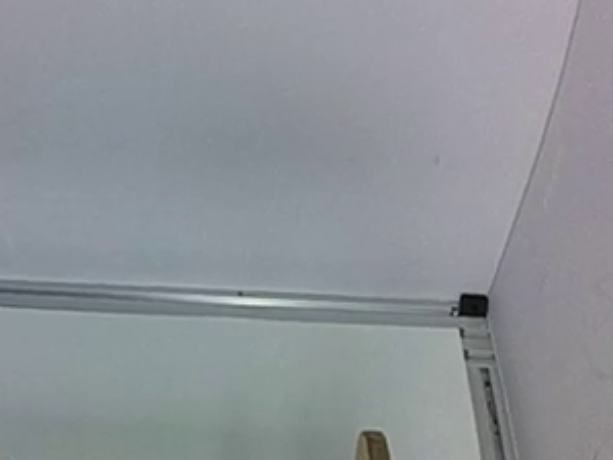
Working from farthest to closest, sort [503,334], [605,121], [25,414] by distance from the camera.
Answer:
[503,334] > [25,414] > [605,121]

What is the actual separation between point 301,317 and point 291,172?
0.15 m

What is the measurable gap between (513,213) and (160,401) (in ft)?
1.27

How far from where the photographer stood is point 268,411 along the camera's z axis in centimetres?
61.0

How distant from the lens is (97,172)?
2.130 ft

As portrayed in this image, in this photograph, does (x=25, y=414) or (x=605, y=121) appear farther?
(x=25, y=414)

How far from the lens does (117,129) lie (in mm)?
620

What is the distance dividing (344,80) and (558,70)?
19.0 centimetres

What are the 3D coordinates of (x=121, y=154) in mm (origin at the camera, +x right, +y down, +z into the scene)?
(-171, -72, 638)

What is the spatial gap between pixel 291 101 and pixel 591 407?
1.152 feet

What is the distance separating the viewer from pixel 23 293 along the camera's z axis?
0.72 m

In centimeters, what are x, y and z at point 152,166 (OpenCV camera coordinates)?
(-14.4, -6.1, 64.8)

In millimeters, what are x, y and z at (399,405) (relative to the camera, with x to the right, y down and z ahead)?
(86, 159, 626)

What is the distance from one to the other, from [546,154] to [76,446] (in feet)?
1.62

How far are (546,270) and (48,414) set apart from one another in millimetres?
466

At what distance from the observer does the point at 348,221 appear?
0.69 m

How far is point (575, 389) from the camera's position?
0.51 meters

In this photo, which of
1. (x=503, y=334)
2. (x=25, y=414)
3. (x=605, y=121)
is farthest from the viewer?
(x=503, y=334)

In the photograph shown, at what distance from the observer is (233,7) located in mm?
548

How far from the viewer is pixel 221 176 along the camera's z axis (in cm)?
65.6

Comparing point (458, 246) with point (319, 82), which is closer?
point (319, 82)

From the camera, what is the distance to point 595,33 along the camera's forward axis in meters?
0.51

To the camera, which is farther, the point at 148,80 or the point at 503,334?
the point at 503,334
